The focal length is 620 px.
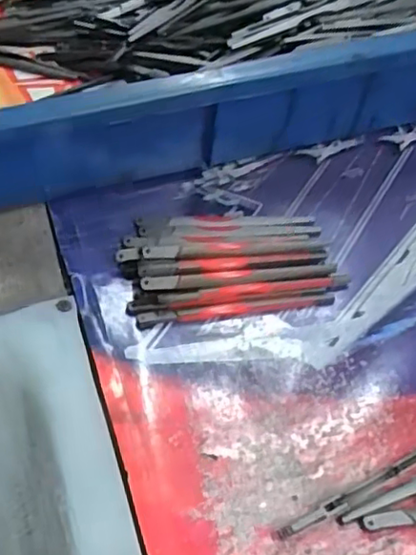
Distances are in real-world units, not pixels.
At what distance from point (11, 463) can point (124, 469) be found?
0.160 feet

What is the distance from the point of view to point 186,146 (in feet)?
1.17

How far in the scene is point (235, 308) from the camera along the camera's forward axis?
1.068 feet

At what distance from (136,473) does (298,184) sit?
0.667 ft

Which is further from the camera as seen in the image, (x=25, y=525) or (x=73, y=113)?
(x=73, y=113)

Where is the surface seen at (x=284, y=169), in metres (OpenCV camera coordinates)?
(0.047, -0.068, 0.396)

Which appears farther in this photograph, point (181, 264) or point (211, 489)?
point (181, 264)

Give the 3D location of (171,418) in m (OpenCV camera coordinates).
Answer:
(-0.018, 0.065, 0.287)

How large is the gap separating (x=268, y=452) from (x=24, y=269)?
0.516 feet

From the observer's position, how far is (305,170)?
1.308 ft

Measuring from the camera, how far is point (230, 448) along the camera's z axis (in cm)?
28.1

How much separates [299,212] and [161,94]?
0.11m

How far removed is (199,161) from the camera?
376 millimetres

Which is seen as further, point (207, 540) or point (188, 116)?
point (188, 116)

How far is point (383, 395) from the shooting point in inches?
12.00

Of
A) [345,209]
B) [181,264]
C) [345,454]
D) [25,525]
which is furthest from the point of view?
[345,209]

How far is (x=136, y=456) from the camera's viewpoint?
0.894 ft

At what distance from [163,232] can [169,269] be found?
3.6cm

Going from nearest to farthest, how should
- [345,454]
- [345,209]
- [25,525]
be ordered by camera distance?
1. [25,525]
2. [345,454]
3. [345,209]

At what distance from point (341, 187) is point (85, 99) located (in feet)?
0.55

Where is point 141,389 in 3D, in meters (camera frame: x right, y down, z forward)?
(-0.032, 0.054, 0.294)

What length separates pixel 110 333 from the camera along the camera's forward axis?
0.31 meters

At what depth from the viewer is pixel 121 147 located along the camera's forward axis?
1.110 ft
